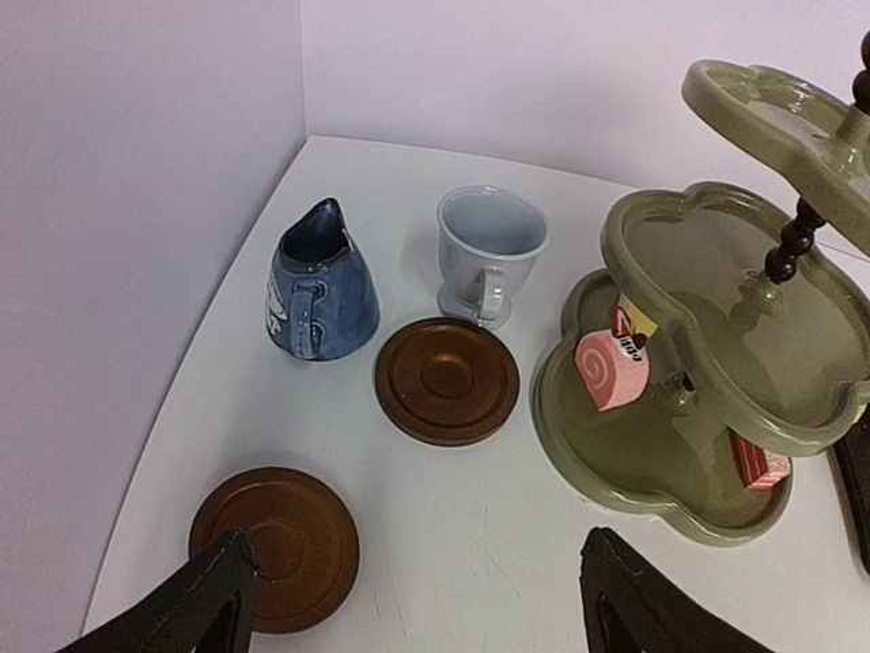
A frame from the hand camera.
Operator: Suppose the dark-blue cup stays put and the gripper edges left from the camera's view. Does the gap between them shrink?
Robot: Yes
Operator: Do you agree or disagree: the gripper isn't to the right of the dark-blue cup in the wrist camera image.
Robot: Disagree
